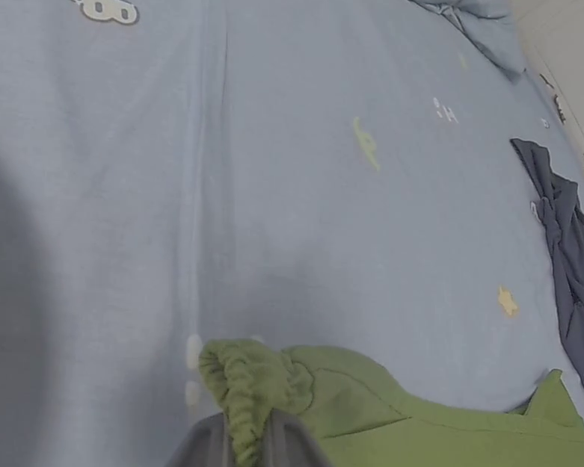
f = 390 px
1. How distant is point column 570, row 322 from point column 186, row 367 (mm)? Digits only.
525
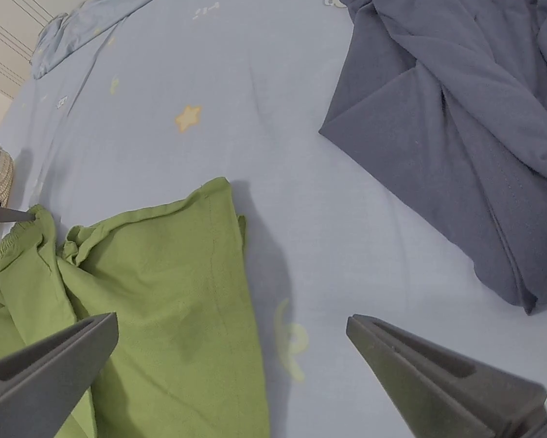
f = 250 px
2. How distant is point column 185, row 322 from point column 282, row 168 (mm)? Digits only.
136
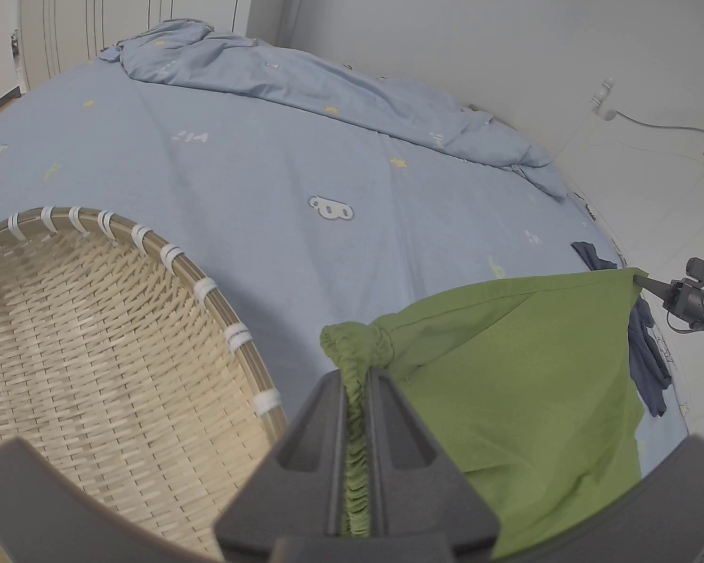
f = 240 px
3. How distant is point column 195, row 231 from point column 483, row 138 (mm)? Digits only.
661
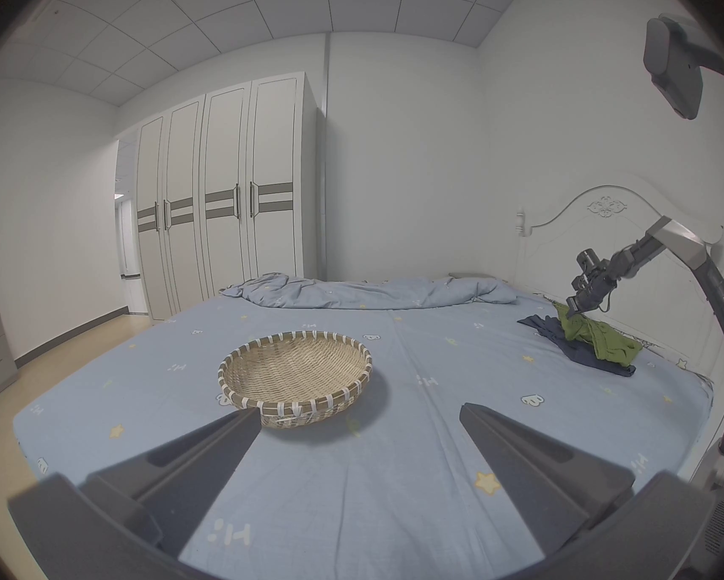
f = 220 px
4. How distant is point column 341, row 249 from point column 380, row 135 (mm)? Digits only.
1060
